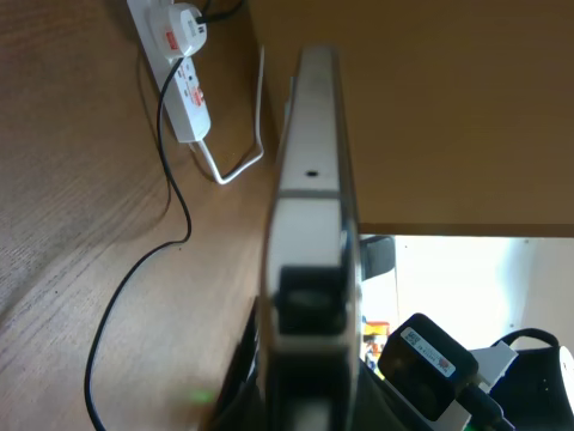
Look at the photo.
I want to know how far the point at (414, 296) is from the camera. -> Along the camera's viewing axis, the point at (414, 296) is 126.5 inches out.
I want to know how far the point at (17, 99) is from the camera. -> Along the camera's viewing axis, the point at (17, 99) is 11.5 inches out.
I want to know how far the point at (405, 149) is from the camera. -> Along the camera's viewing axis, the point at (405, 149) is 33.0 inches out.
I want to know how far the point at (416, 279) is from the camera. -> Along the camera's viewing axis, the point at (416, 279) is 123.2 inches out.
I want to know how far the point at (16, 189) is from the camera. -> Along the camera's viewing axis, the point at (16, 189) is 11.3 inches out.
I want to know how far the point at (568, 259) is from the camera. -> Along the camera's viewing axis, the point at (568, 259) is 105.1 inches out.
